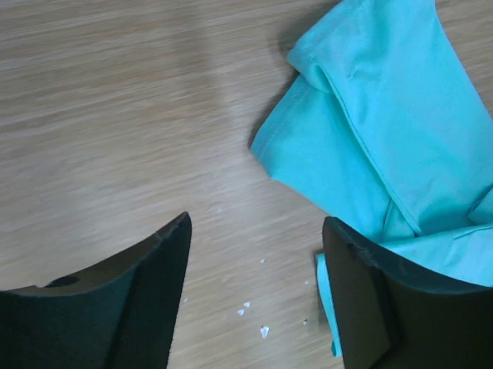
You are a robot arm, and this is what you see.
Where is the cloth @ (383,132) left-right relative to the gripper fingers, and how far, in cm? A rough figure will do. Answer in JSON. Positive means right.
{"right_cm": 11}
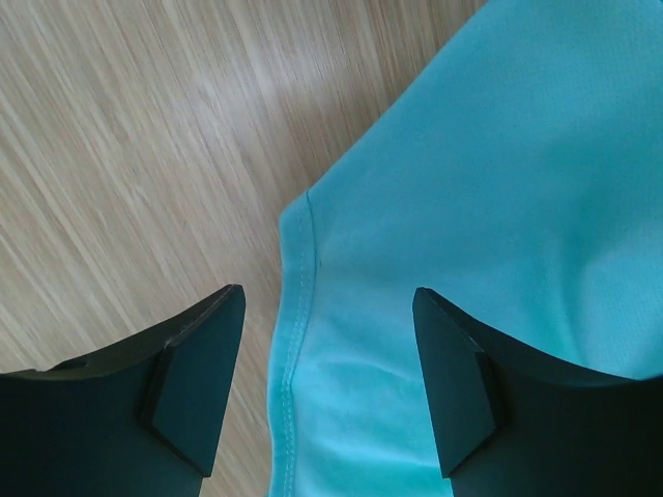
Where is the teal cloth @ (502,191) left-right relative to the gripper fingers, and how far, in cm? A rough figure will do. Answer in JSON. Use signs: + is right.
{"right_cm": 7}
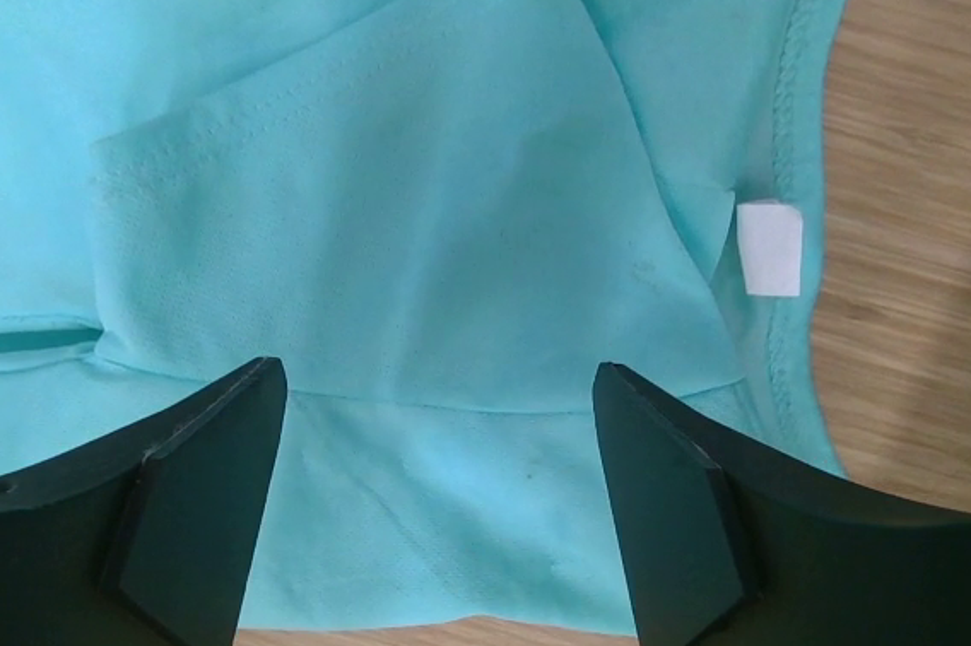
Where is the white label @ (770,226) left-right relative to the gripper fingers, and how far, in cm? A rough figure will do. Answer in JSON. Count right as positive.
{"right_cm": 9}
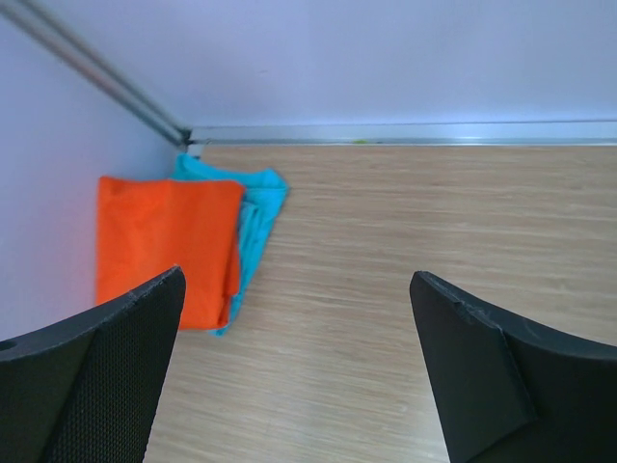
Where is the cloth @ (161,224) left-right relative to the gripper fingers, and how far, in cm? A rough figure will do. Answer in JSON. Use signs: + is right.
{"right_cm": -19}
